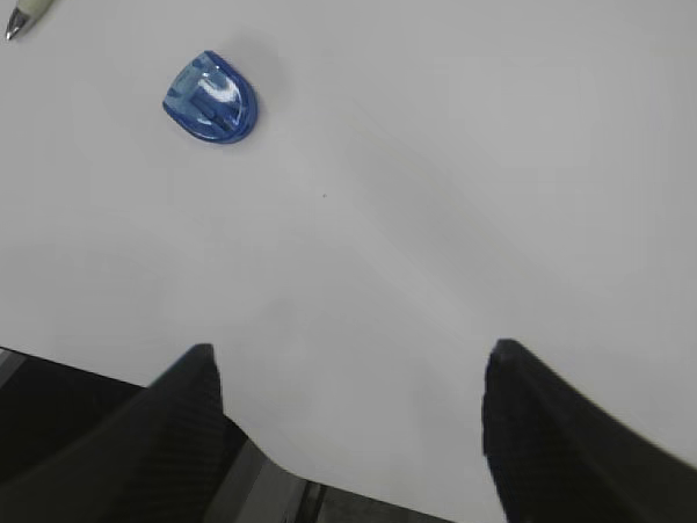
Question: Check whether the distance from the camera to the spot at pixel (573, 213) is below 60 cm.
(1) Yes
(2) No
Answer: (1)

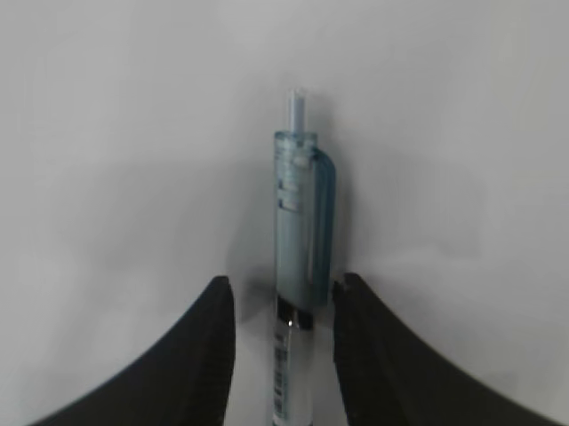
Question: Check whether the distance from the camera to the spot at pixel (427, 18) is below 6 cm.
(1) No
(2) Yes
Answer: (1)

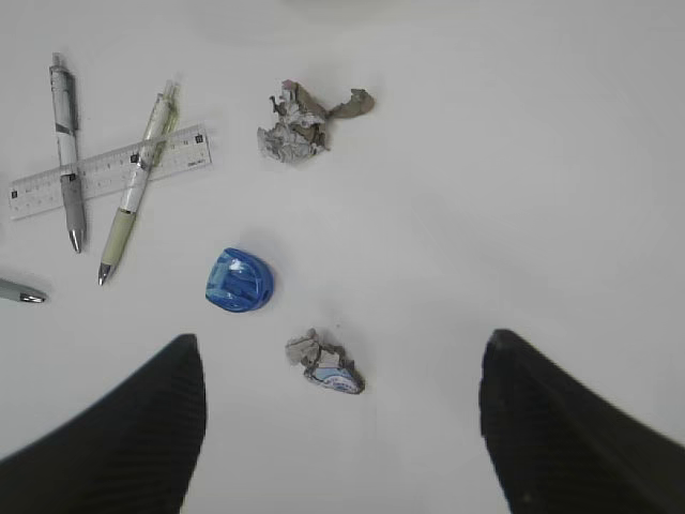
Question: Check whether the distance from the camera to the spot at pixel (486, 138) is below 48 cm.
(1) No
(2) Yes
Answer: (2)

